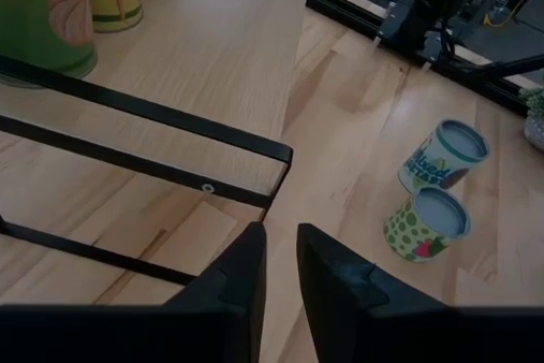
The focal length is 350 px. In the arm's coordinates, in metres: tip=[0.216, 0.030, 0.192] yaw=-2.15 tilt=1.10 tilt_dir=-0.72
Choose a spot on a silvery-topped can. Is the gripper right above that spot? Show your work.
Silvery-topped can: pixel (453, 150)
Spot straight below the gripper: below the image
Offset right in the image ≈ 0.249 m
Offset up in the image ≈ 0.225 m
Image right, in the arm's axes = (cos(yaw), sin(yaw)) = (cos(-2.15), sin(-2.15)) = (-0.547, -0.837)
Image up, in the arm's axes = (-sin(yaw), cos(yaw)) = (0.837, -0.547)
Move = offset right × image right + offset up × image up = 0.249 × (-0.547, -0.837) + 0.225 × (0.837, -0.547) = (0.052, -0.331) m
Goal = tip + move = (0.216, 0.030) + (0.052, -0.331) = (0.268, -0.301) m
Distance to move = √(0.052² + (-0.331)²) = 0.335 m
Lined up (within 0.02 m)? 0.335 ≥ 0.02, so no
